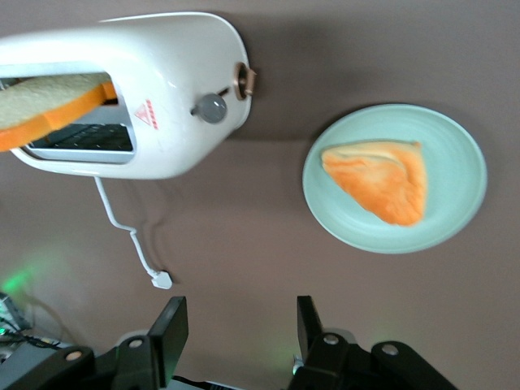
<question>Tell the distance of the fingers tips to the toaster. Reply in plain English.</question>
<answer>Distance is 7.0 inches.</answer>
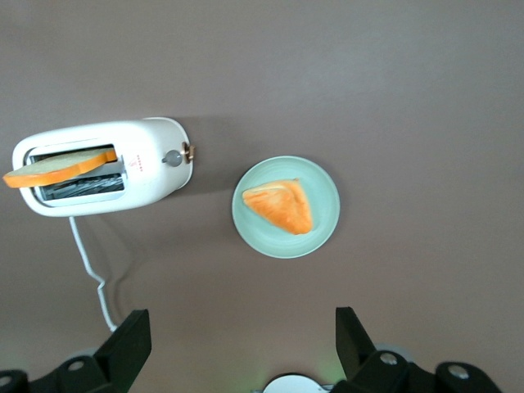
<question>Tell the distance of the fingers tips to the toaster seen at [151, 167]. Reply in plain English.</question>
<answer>Distance is 13.2 inches.</answer>
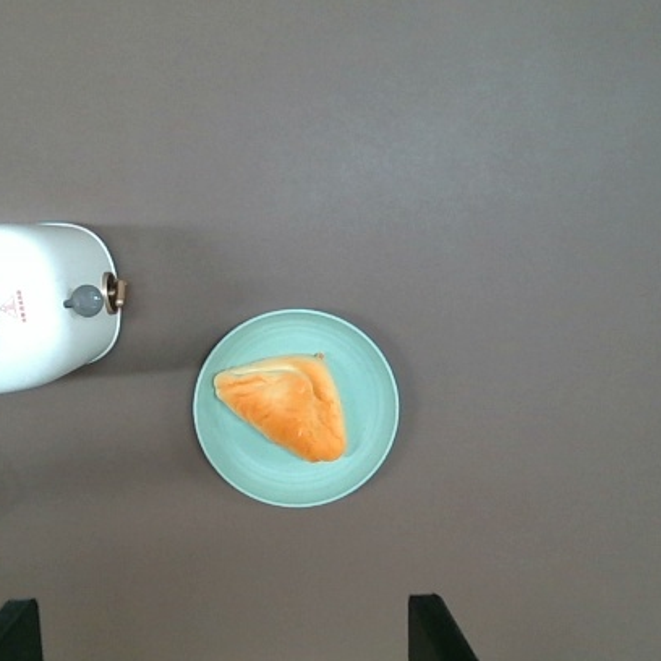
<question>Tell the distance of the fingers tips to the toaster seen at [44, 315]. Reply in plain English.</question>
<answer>Distance is 13.9 inches.</answer>
